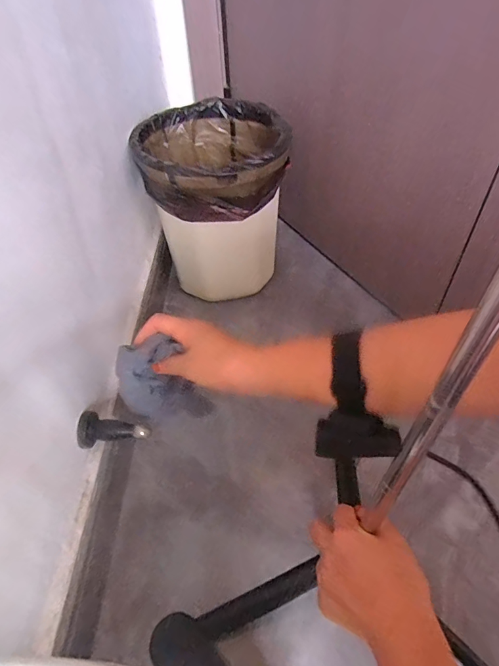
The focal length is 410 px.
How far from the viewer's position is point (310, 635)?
1.502 feet

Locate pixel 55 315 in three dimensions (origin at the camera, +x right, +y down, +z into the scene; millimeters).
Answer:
(-199, -18, 420)

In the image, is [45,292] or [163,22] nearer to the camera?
[45,292]

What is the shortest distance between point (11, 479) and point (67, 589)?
16.0 centimetres

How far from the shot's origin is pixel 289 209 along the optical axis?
40.53 inches

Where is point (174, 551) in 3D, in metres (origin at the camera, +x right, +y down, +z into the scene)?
(-0.098, 0.285, 0.534)

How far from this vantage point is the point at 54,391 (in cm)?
41.7

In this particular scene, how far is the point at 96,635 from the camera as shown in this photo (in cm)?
45.1

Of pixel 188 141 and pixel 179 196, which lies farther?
pixel 188 141

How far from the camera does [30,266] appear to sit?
369mm

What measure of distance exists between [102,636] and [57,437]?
233 mm

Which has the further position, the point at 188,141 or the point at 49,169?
the point at 188,141

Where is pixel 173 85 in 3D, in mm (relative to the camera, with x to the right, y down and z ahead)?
(-190, -620, 1025)

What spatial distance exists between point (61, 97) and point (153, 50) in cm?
57.5

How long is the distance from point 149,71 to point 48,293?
69.3 cm

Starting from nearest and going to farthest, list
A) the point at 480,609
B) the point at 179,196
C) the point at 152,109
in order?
the point at 480,609, the point at 179,196, the point at 152,109

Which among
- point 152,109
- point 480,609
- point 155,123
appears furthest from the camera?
point 152,109

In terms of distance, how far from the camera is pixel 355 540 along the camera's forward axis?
351mm

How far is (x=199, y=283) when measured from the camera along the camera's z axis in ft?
2.565

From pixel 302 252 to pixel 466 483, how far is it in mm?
582

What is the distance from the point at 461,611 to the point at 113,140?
30.19 inches

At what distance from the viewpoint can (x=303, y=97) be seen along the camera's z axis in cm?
83.1

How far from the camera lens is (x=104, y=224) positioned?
55.1 centimetres
